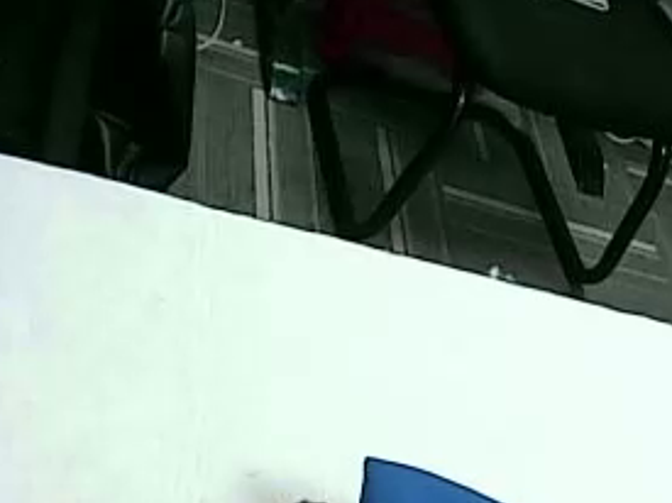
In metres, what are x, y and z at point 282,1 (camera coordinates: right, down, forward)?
(-0.099, -0.469, 2.166)

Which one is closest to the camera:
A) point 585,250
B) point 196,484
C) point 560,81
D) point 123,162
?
point 196,484

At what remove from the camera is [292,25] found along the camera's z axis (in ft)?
7.000

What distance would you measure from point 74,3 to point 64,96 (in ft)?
0.251

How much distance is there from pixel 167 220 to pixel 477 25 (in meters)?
1.112

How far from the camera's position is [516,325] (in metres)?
0.630

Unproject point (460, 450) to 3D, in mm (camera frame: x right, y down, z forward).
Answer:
(63, 100, 547)

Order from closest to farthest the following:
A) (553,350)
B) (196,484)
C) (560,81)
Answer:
1. (196,484)
2. (553,350)
3. (560,81)

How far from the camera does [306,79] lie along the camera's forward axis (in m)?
2.024

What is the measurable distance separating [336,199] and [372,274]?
1.166 metres

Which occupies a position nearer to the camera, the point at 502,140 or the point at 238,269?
the point at 238,269

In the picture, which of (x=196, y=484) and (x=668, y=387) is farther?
(x=668, y=387)

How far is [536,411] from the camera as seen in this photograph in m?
0.586

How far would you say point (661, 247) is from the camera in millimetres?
2099

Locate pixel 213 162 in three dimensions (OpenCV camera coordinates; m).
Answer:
(-0.189, -0.137, 1.763)

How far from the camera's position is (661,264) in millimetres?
2056

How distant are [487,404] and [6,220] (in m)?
0.259

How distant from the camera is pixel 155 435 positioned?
49.2 cm

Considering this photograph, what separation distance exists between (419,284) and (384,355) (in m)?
0.066

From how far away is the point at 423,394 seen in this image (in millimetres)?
567

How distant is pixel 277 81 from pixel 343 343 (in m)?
1.458

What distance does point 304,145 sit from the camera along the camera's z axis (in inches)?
74.26

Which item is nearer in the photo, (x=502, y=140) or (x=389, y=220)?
(x=389, y=220)
